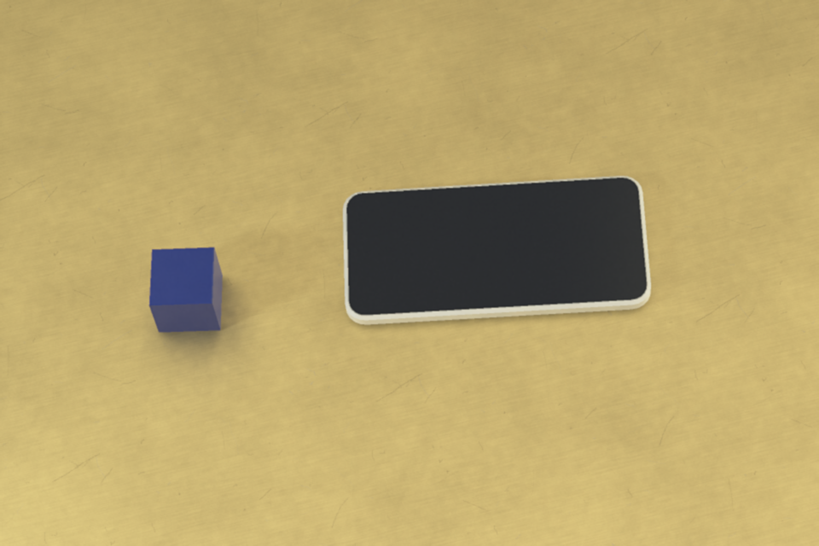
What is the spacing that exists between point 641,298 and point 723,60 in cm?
15.2

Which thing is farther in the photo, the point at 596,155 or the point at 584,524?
the point at 596,155

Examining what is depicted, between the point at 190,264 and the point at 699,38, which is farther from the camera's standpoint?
the point at 699,38

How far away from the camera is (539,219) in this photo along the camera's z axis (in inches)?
48.19

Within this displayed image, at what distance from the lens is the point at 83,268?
48.72 inches

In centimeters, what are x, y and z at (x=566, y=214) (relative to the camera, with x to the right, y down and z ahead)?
(8.1, -3.0, 122.4)

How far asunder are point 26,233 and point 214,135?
0.112 metres

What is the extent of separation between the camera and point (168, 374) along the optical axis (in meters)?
1.206

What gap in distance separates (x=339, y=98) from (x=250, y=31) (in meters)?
0.067

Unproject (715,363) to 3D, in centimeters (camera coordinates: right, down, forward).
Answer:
(15.3, 4.5, 119.0)

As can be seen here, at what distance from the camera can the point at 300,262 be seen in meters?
1.231

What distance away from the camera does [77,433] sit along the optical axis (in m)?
1.194

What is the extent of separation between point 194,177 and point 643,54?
249mm

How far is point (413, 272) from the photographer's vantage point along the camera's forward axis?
3.985ft

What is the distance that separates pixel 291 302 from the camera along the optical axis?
122.1 centimetres

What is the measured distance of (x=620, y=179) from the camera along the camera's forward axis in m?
1.232

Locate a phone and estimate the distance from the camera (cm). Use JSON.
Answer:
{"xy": [496, 250], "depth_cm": 121.8}
